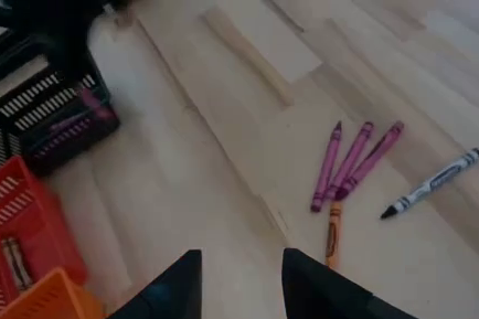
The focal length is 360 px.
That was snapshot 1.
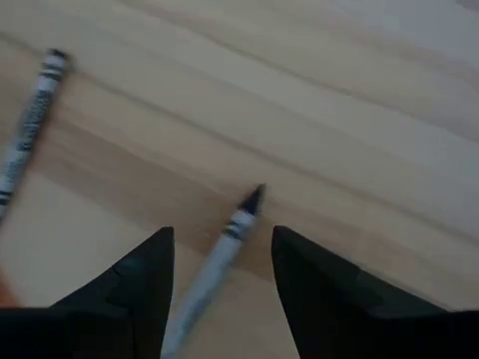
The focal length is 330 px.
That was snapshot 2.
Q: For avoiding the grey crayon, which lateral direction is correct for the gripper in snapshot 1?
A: Left.
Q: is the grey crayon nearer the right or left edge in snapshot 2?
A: Left.
